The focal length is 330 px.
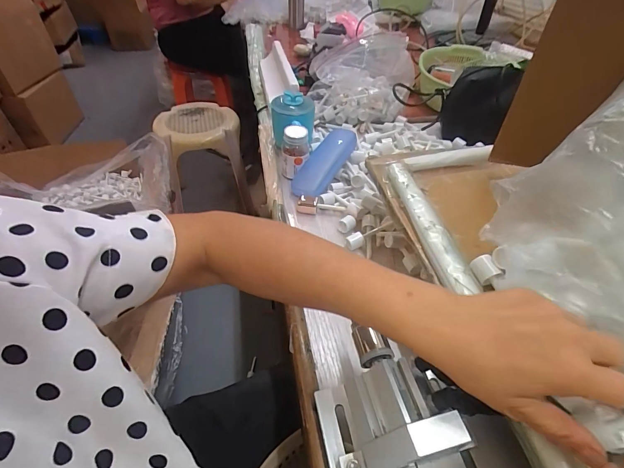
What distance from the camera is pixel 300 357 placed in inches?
13.63

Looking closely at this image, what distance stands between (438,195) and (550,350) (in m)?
0.24

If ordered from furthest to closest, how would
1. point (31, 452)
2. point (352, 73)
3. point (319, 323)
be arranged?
1. point (352, 73)
2. point (319, 323)
3. point (31, 452)

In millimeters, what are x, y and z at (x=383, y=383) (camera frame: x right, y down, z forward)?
(55, 114, 248)

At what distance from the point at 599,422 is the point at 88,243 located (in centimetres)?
32.5

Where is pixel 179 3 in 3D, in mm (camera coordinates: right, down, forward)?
(-632, -1100, 1552)

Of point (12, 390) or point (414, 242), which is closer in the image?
point (12, 390)

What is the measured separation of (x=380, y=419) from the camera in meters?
0.24

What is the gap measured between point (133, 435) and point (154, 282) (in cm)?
9.1

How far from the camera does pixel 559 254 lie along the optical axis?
265 mm

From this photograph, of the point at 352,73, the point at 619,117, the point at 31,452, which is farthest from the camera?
the point at 352,73

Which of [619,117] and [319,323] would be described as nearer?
[619,117]

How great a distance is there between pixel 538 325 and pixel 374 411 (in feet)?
0.43

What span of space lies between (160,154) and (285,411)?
0.97 metres

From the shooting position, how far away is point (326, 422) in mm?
288

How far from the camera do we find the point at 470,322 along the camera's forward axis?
7.90 inches

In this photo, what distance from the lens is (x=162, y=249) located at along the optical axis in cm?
22.6

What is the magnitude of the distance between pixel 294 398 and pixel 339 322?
7.07 inches

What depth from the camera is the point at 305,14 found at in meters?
1.42

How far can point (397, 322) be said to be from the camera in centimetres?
21.1

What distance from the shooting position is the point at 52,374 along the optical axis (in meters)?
0.17

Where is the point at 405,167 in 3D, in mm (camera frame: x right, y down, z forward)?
(117, -83, 409)

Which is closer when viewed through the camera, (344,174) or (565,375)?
(565,375)
